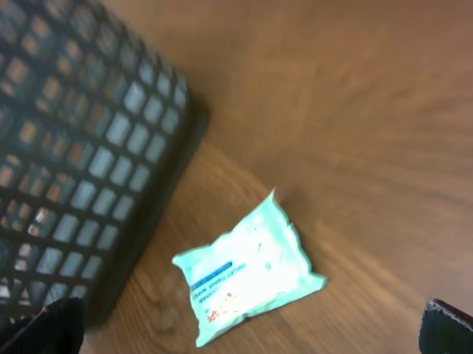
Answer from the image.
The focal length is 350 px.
Which one is closer to the fingertips here, the grey basket at [52, 111] or the teal plastic packet at [249, 276]?
(A) the grey basket
(B) the teal plastic packet
(B)
